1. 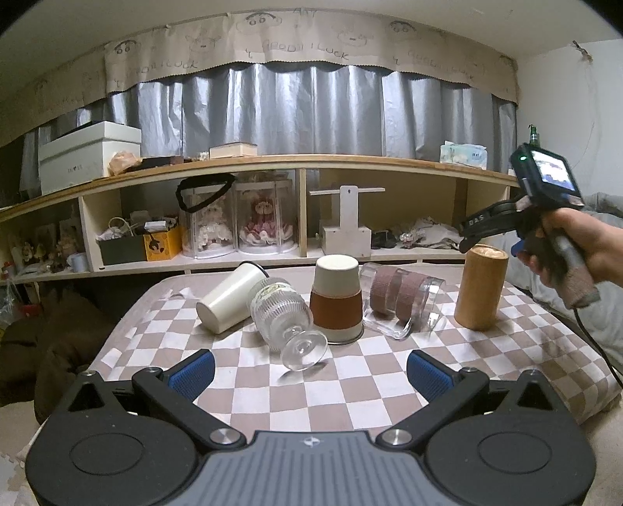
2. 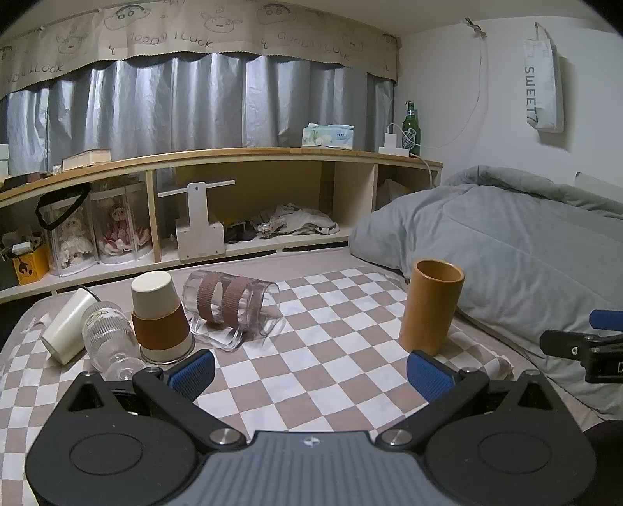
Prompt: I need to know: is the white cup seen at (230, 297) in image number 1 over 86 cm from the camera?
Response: no

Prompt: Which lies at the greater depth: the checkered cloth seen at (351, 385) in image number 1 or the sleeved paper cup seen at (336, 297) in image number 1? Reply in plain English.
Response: Depth comparison of the checkered cloth seen at (351, 385) in image number 1 and the sleeved paper cup seen at (336, 297) in image number 1: the farther is the sleeved paper cup.

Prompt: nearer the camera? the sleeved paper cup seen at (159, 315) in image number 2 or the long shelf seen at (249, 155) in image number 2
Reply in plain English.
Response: The sleeved paper cup seen at (159, 315) in image number 2 and the long shelf seen at (249, 155) in image number 2 differ in depth, and the closer of them is the sleeved paper cup.

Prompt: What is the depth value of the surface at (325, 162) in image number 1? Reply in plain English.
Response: The surface at (325, 162) in image number 1 sits 71.4 cm from the camera.

